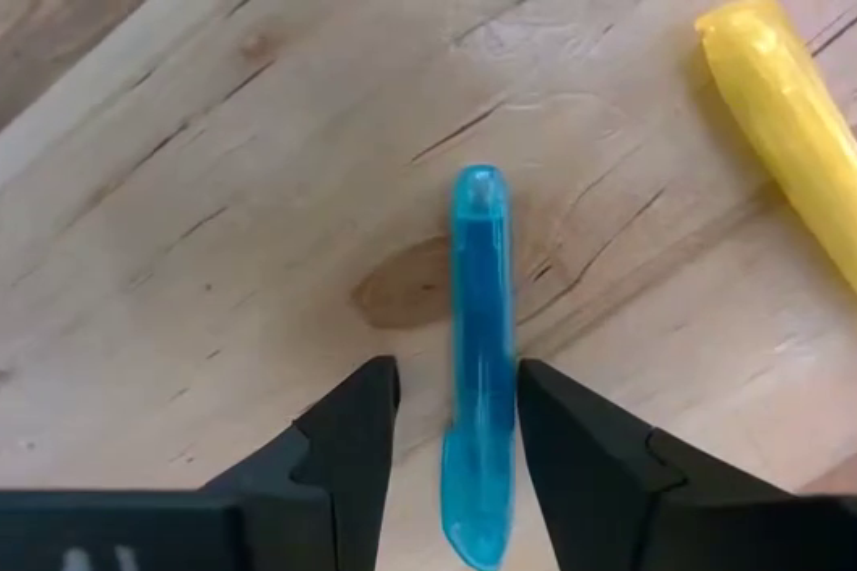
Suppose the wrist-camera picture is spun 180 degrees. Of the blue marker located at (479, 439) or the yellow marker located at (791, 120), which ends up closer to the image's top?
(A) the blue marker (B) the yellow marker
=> A
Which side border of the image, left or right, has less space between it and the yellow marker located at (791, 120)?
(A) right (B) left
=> A
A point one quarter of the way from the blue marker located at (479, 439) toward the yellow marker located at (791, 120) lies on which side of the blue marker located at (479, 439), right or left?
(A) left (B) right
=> B
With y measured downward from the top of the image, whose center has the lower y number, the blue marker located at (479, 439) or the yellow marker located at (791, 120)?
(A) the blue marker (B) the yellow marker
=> B
